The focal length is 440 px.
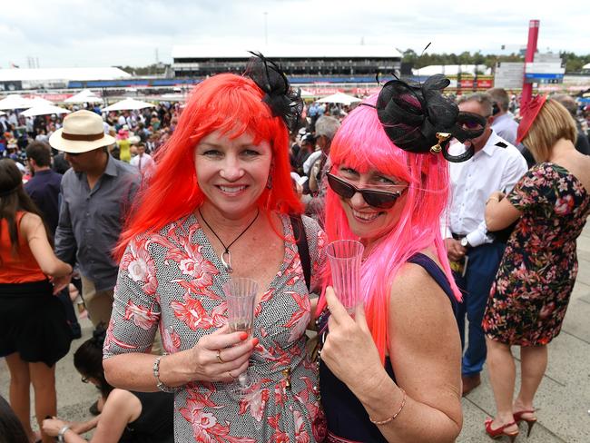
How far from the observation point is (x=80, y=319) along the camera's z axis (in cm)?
500

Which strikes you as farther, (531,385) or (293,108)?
(531,385)

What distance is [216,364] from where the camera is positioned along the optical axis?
127 cm

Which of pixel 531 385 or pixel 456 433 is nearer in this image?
pixel 456 433

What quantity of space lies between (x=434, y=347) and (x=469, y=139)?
0.65 m

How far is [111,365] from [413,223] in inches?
43.5

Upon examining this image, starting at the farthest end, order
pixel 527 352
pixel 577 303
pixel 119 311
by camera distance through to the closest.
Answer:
pixel 577 303, pixel 527 352, pixel 119 311

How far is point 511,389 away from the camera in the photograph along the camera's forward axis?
2.84m

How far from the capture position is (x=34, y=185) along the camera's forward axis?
4672 millimetres

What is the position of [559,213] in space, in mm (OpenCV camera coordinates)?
(1464, -43, 2424)

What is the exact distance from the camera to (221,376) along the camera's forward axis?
4.22ft

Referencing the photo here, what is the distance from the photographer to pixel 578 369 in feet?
11.7

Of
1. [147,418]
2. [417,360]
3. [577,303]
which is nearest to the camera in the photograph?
[417,360]

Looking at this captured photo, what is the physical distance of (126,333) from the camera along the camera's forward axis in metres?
1.44

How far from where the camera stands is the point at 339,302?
1175 mm

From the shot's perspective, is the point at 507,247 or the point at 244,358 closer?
the point at 244,358

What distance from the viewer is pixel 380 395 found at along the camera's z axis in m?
1.14

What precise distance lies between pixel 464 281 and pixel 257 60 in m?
2.57

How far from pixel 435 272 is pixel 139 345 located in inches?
39.1

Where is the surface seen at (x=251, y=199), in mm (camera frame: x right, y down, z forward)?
(-148, -76, 1503)

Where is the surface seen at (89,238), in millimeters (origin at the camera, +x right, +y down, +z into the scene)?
(-1603, 131, 3416)

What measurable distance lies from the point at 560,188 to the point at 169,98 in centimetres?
3806

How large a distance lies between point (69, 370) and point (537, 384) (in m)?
3.79
